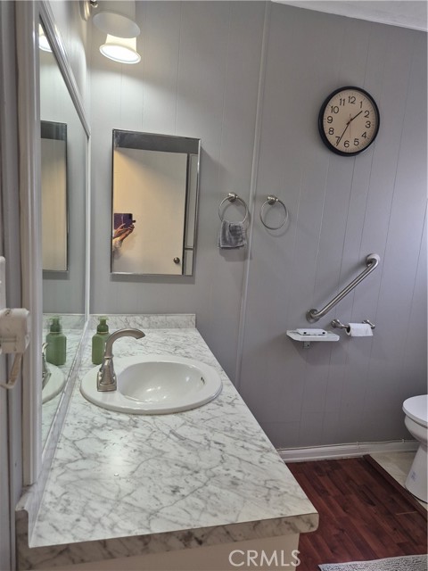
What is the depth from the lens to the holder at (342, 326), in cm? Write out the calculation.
Opposite edges: (330, 324), (375, 325)
Actual span parallel to the image plane ≈ 25.3 cm
Span in the image = √((375 − 330)² + (325 − 324)²) = 45 px
Focal length ≈ 380 px
Distance from the camera = focal length × actual span / span in the image = 380 × 25.3 / 45 = 213.6 cm
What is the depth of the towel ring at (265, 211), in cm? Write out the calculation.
Opposite edges: (273, 195), (273, 231)
Actual span parallel to the image plane ≈ 18.3 cm
Span in the image = 231 − 195 = 36 px
Distance from the camera = focal length × actual span / span in the image = 380 × 18.3 / 36 = 193.2 cm
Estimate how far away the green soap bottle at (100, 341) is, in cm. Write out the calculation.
Opposite edges: (105, 317), (94, 365)
Actual span parallel to the image plane ≈ 18.2 cm
Span in the image = √((105 − 94)² + (365 − 317)²) = 49 px
Distance from the camera = focal length × actual span / span in the image = 380 × 18.2 / 49 = 141.1 cm
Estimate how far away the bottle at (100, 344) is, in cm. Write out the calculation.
Opposite edges: (105, 317), (94, 365)
Actual span parallel to the image plane ≈ 18.2 cm
Span in the image = √((105 − 94)² + (365 − 317)²) = 49 px
Distance from the camera = focal length × actual span / span in the image = 380 × 18.2 / 49 = 141.1 cm
